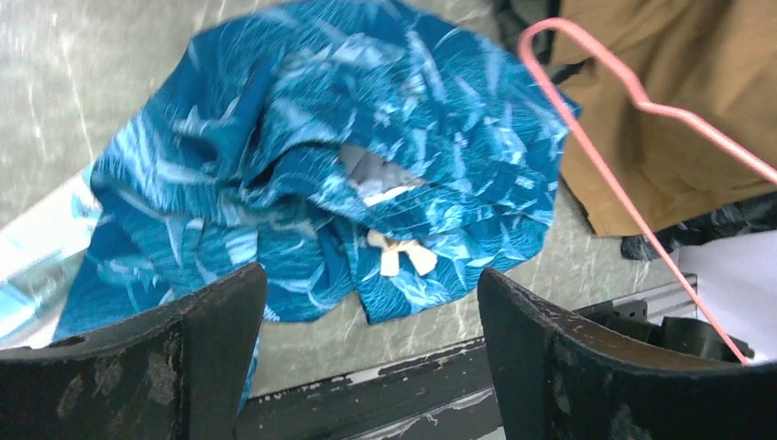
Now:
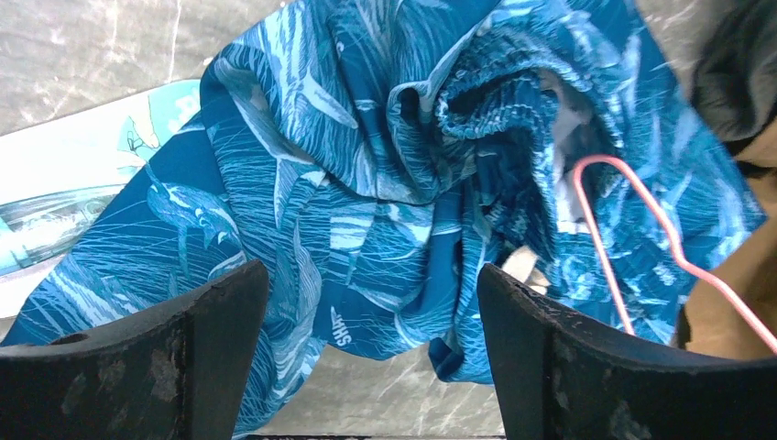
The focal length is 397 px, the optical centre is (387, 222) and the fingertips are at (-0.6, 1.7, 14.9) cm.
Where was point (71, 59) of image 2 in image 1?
[20, 168]
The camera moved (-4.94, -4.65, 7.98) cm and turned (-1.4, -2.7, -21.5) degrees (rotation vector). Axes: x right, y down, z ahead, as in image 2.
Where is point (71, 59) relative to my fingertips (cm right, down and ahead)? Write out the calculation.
Same point in image 1: (20, 168)
Lens distortion: small
Corrected for the turn = (20, 168) rotated by (1.4, 2.7, 21.5) degrees = (95, 37)
Parallax in x = 95 - 71 = 24 px
Pixels from centre = 95 - 387 = -292 px
Depth = (focal length * move right - pixels from centre * move ahead) / parallax = (397 * (-4.94) - (-292) * 7.98) / 24 = (-1961.18 - (-2330.16)) / 24 = 368.98 / 24 = 15.4 cm
Right of the camera: about -12.4 cm
Down from the camera: about -6.4 cm
Offset = (right, down, depth) - fingertips = (-12.4, -6.4, 15.4) - (-0.6, 1.7, 14.9) = (-11.8, -8.1, 0.5) cm
Is that point where the fingertips would close? no
